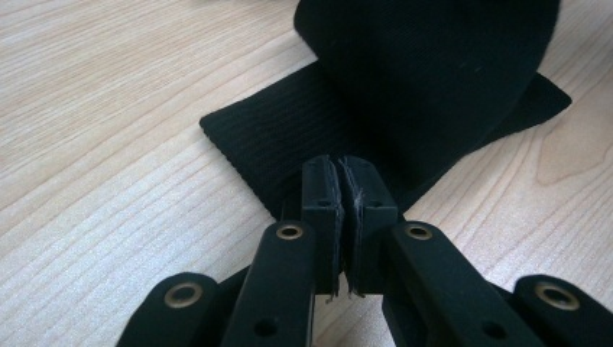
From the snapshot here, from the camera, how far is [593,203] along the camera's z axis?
0.12 meters

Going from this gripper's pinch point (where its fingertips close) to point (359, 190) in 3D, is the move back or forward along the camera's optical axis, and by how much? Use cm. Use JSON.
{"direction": "back", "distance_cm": 3.2}

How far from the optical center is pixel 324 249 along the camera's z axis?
0.08 meters

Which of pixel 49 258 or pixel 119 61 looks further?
pixel 119 61

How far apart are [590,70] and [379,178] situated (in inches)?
5.71

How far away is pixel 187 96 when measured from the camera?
0.444 ft

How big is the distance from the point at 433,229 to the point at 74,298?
0.358 feet

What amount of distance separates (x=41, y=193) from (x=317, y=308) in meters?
0.11

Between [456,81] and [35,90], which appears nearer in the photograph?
[456,81]

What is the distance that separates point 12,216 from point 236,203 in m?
0.08

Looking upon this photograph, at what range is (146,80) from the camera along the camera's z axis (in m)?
0.14

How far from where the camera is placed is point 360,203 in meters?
0.08

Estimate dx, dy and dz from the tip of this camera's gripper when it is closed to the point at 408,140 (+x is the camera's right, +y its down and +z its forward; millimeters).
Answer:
(28, -20, 3)

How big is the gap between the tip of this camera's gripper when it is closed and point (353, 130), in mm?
25

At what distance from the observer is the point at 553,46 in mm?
159

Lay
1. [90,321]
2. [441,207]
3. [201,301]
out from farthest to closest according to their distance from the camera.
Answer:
[441,207], [90,321], [201,301]

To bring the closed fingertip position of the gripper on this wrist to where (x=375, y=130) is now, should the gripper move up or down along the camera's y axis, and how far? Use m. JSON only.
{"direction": "up", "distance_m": 0.022}

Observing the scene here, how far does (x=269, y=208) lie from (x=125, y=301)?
0.05m

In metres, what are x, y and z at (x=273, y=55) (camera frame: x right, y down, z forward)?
(-0.015, -0.056, 0.148)

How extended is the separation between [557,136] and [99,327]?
0.19 metres

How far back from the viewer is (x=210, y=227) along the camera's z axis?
110 mm

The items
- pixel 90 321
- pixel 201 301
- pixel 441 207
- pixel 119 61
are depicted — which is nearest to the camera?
pixel 201 301

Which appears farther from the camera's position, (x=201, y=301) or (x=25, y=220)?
(x=25, y=220)

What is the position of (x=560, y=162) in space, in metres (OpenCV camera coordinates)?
(0.105, -0.005, 0.128)

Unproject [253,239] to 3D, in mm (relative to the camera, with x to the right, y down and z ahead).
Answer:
(-18, 23, 109)

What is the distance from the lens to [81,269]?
102mm

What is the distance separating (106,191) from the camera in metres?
0.12
